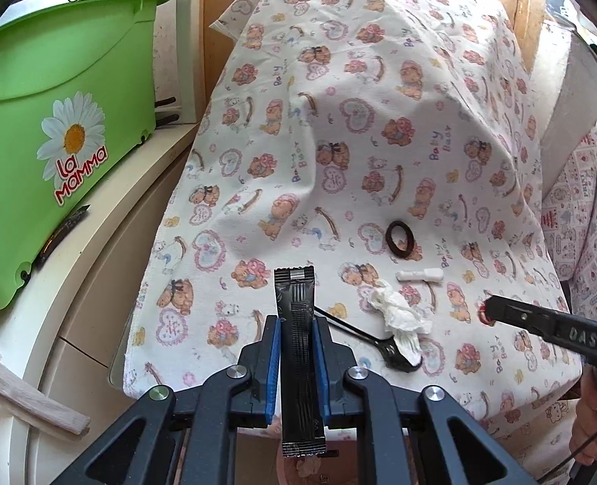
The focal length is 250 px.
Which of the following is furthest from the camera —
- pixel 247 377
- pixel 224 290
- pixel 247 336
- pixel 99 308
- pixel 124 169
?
pixel 124 169

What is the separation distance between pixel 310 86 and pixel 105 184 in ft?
0.937

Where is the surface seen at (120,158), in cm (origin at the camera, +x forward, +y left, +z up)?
(28.8, 25.7, 12.8)

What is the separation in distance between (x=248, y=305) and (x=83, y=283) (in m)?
0.190

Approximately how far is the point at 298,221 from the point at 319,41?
0.212 metres

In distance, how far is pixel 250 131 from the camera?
0.266 metres

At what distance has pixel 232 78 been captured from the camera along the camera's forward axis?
261 millimetres

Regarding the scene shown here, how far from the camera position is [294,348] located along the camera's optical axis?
103 mm

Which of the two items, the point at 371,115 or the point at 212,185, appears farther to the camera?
the point at 212,185

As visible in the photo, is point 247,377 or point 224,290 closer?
point 247,377

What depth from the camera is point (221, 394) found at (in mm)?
60

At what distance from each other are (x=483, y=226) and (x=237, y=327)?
0.313 m

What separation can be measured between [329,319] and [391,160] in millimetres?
165

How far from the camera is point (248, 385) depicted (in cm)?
6.8

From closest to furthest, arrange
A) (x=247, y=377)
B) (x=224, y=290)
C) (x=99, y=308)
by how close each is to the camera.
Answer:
(x=247, y=377), (x=224, y=290), (x=99, y=308)

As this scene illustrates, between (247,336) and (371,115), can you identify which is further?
(371,115)

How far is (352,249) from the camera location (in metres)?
0.245

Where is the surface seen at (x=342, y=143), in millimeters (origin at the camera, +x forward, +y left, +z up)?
(234, -43, 98)

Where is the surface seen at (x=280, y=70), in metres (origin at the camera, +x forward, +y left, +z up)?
(0.253, 0.020, 0.207)

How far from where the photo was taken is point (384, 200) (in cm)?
25.4

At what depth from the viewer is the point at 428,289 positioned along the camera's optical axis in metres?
0.222

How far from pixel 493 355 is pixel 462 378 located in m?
0.052

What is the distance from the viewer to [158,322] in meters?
0.160
